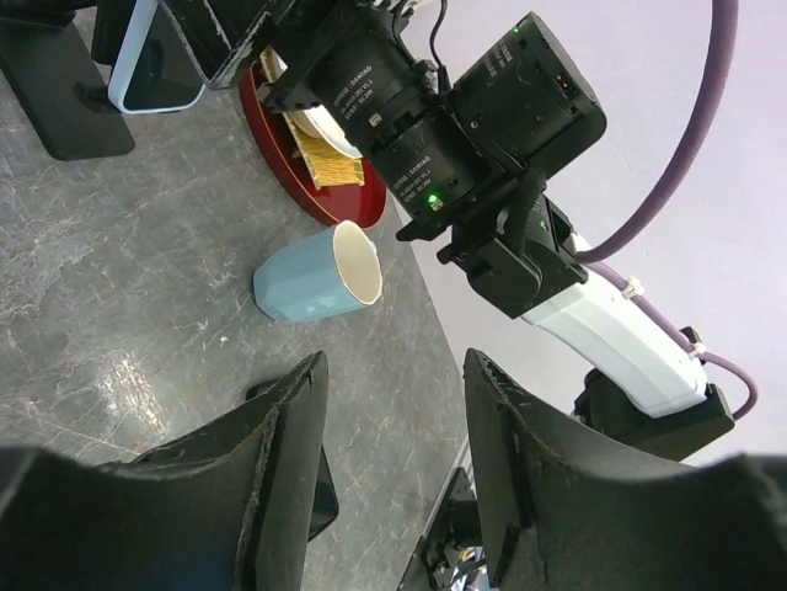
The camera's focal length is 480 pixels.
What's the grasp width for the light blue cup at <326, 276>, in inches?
around 3.0 inches
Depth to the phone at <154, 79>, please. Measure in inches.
around 12.2 inches
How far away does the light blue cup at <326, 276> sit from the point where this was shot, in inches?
around 16.8 inches
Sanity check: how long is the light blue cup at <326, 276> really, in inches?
around 4.9 inches
